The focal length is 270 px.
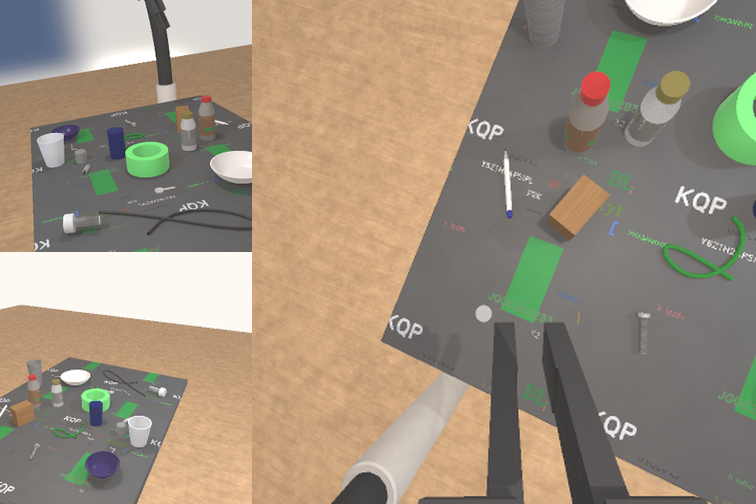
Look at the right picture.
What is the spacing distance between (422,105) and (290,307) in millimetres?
1070

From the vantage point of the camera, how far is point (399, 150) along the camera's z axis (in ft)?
3.921

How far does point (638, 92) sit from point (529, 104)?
16.2 cm

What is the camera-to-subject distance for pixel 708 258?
382 mm

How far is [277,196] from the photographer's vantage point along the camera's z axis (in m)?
1.262

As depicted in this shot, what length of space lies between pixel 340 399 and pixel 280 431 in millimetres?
320

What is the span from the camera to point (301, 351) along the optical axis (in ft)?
3.930

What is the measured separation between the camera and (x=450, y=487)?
1.077 m

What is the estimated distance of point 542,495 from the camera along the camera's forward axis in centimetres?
103.0

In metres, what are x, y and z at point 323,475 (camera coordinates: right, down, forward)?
(-0.760, 0.941, 1.149)

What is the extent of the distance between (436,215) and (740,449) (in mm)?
534

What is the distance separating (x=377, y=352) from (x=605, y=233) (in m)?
1.109

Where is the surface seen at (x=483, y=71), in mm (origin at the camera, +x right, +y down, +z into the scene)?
(-87, -772, 1166)

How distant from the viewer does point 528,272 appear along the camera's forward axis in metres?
0.414

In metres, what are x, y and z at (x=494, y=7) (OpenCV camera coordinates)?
(-0.042, -1.058, 1.178)

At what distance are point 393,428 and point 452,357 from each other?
215mm

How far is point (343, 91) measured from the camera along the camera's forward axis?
4.103ft

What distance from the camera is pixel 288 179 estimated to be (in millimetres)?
1260
